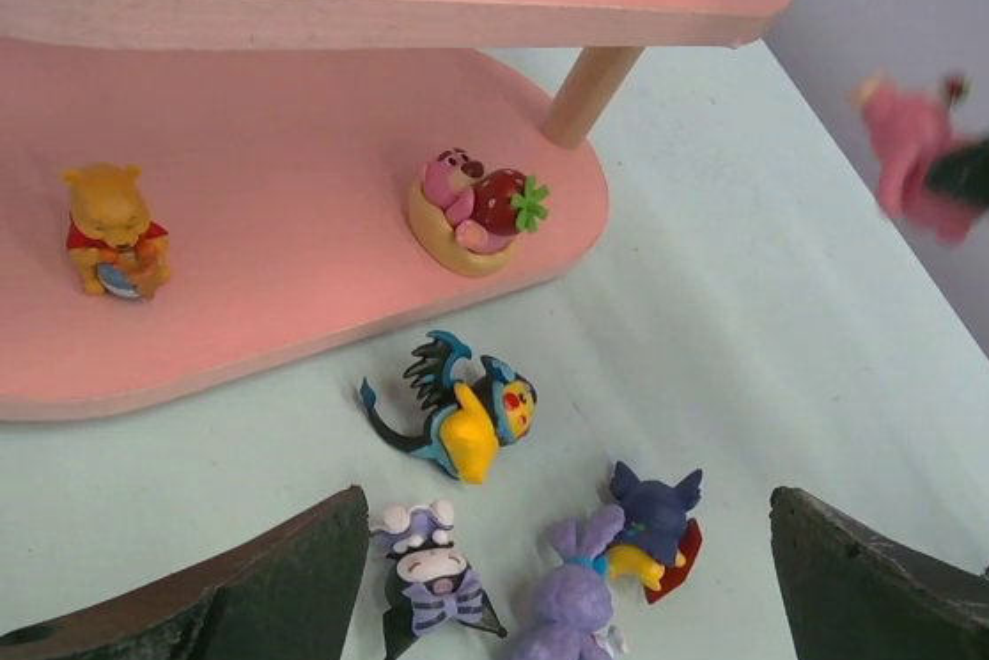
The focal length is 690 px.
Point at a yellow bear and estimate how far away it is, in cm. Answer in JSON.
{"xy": [112, 231], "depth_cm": 23.9}
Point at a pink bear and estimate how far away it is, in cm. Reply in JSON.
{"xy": [908, 123], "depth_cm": 23.7}
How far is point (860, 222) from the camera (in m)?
0.679
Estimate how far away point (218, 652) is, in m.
0.089
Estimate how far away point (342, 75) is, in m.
0.375
